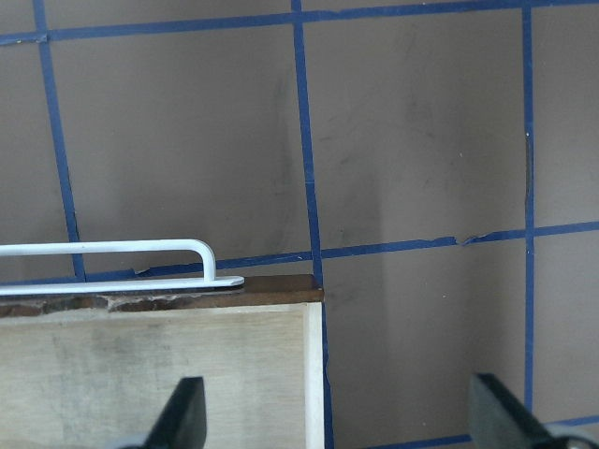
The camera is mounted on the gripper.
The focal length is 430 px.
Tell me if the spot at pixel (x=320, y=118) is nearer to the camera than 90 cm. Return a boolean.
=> True
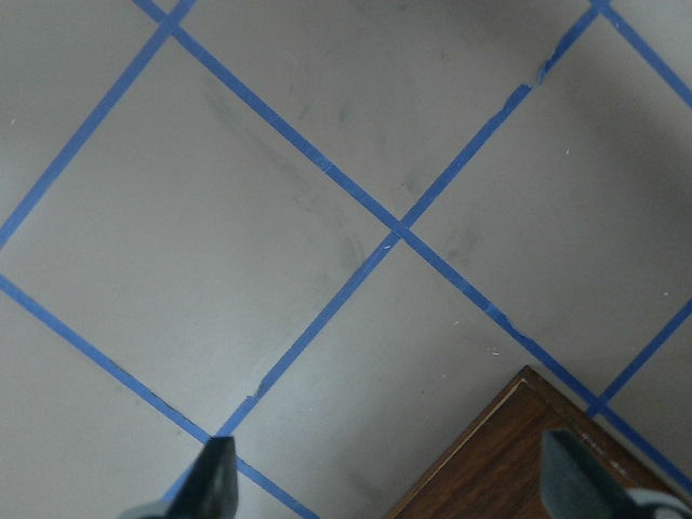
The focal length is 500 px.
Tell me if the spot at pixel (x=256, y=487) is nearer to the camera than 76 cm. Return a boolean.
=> True
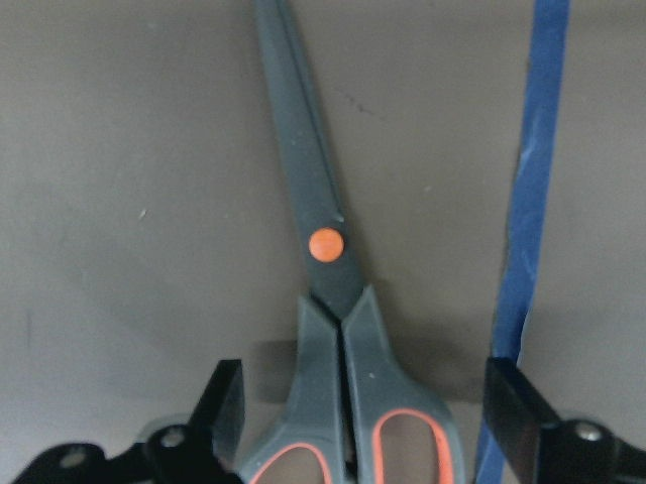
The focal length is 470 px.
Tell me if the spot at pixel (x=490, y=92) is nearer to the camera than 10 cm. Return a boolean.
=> False
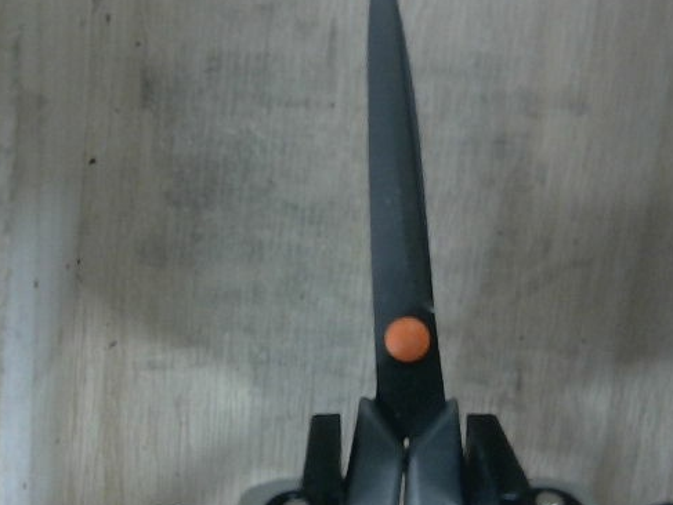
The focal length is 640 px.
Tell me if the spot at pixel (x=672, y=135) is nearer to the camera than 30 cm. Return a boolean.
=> True
